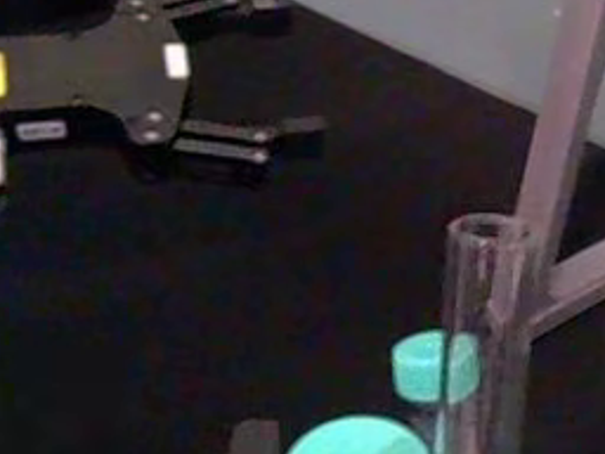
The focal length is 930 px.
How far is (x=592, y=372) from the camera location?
0.409 meters

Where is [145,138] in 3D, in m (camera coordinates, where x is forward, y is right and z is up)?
(0.365, -0.059, 0.034)

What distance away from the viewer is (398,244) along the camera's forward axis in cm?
50.0

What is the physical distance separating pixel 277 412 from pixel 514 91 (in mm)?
339

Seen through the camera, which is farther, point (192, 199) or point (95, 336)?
point (192, 199)

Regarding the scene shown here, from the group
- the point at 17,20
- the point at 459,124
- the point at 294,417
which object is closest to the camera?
the point at 294,417

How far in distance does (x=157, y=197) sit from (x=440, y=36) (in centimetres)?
26.3

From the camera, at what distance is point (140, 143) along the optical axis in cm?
36.4

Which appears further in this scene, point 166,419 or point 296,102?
point 296,102

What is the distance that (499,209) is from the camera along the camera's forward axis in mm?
525

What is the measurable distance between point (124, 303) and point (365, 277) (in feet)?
0.390

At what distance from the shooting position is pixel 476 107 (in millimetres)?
638

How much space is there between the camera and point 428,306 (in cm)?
45.4

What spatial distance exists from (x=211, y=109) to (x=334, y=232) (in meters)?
0.191

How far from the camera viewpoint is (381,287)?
0.470m

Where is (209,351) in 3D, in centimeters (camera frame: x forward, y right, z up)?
(43.7, -4.1, -5.6)

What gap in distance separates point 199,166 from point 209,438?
0.110m

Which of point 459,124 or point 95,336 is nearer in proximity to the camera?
point 95,336

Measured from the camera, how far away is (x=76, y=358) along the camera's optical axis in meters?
0.442

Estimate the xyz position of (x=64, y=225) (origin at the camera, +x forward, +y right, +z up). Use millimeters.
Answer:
(540, -130, 2)

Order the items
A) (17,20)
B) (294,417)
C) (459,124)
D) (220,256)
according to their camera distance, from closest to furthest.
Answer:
1. (294,417)
2. (220,256)
3. (459,124)
4. (17,20)

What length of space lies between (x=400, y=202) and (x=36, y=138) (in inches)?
8.80

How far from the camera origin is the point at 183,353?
0.439m
